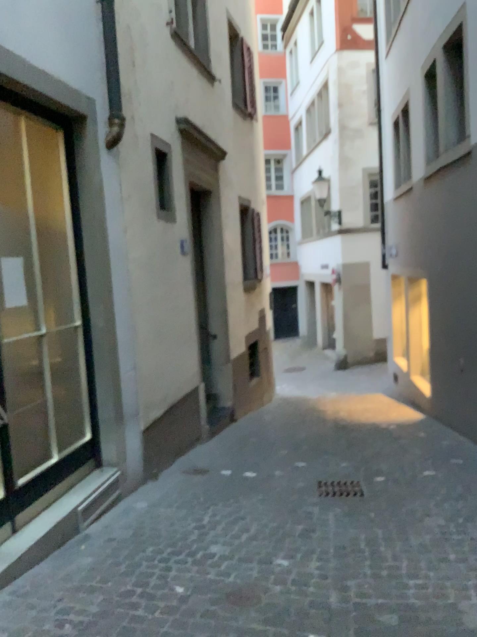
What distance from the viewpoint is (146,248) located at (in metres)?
4.61

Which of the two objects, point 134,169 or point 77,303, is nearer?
point 77,303

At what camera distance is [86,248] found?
12.8 feet

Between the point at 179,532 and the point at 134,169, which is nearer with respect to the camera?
the point at 179,532

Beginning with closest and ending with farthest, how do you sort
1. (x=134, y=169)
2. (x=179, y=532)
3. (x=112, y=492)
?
(x=179, y=532), (x=112, y=492), (x=134, y=169)

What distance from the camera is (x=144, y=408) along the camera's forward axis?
4.59 m

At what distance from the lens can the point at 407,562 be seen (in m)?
2.93

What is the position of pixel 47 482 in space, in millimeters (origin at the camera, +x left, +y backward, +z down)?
(1192, -3350, 1071)

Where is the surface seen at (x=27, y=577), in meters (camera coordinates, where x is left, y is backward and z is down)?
(1.09, -2.78, 1.38)

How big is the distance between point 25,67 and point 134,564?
2.83 meters

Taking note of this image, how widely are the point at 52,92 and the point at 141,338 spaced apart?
2.00m

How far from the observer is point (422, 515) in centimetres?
360

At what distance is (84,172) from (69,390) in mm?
1565

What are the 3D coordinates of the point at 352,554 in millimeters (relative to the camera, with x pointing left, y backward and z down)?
(-657, -3047, 1385)

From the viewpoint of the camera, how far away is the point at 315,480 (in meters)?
4.43

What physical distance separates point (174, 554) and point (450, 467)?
2.67 m

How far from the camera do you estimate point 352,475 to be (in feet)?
14.9

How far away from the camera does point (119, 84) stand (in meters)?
4.30

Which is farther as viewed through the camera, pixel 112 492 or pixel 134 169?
pixel 134 169

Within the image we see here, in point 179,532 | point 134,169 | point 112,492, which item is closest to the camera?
point 179,532

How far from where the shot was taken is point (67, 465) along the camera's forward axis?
3594 mm

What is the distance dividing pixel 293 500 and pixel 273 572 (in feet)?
3.71

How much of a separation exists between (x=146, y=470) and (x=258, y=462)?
1.06 m
